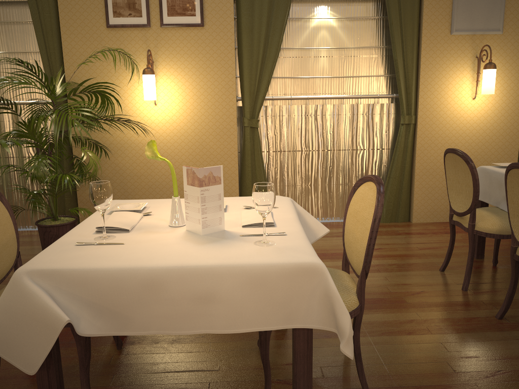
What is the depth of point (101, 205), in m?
1.74
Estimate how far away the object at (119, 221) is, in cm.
200.4
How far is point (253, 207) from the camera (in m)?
2.26
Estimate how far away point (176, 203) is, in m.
1.92
